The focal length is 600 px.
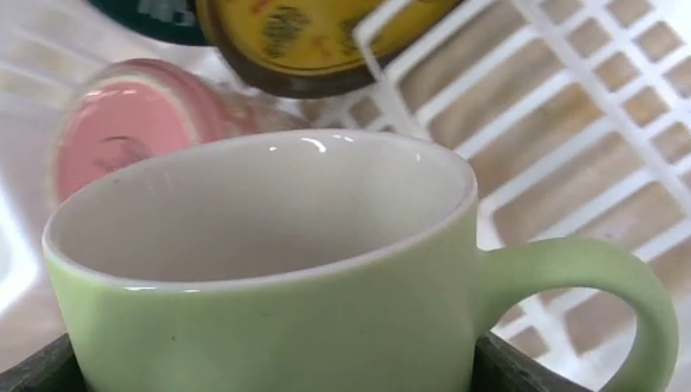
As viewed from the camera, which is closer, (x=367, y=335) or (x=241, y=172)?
(x=367, y=335)

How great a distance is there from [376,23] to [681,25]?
0.426 ft

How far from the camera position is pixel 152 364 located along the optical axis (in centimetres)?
8.5

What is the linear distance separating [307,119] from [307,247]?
6.95 inches

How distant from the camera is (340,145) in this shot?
14.7cm

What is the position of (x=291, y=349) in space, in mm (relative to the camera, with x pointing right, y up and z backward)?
(-8, -21, -82)

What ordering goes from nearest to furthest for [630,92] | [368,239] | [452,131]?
[368,239] < [630,92] < [452,131]

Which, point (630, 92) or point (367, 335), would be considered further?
point (630, 92)

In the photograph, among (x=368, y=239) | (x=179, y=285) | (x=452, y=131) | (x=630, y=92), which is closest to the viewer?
(x=179, y=285)

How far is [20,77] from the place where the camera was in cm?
28.9

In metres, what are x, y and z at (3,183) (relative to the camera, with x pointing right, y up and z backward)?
(-0.161, 0.006, -0.273)

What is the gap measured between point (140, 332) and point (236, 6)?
0.578ft

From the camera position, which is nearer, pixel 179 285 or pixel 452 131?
pixel 179 285

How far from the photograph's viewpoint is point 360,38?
27.3cm

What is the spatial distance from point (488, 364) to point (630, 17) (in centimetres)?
21.7

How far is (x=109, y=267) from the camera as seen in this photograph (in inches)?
4.82

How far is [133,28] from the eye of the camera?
0.822 ft

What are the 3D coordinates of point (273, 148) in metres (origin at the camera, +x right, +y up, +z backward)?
(-0.018, 0.012, -0.151)

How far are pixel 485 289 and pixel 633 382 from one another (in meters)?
0.04

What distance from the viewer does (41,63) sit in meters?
0.29

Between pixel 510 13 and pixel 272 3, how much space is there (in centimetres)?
11.6

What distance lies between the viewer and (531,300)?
281 mm

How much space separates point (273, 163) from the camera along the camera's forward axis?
152 mm
